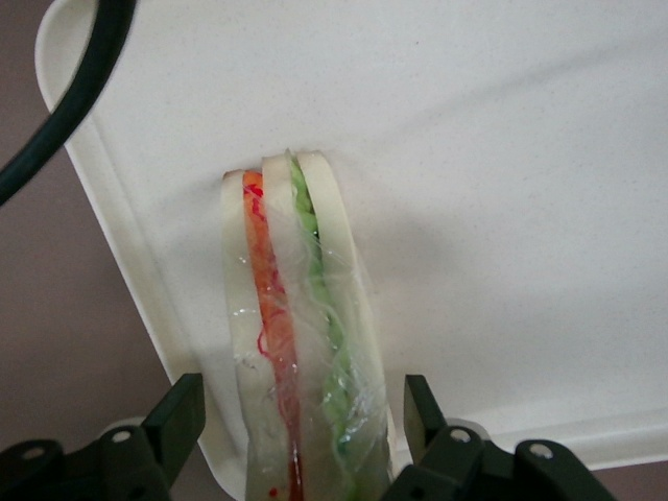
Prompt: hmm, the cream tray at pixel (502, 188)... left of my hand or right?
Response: right

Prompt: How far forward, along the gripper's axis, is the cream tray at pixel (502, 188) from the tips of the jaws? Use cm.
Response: 2.0

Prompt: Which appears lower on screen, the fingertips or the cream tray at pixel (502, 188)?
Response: the fingertips

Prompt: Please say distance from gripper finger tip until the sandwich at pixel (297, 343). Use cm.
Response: 3.1

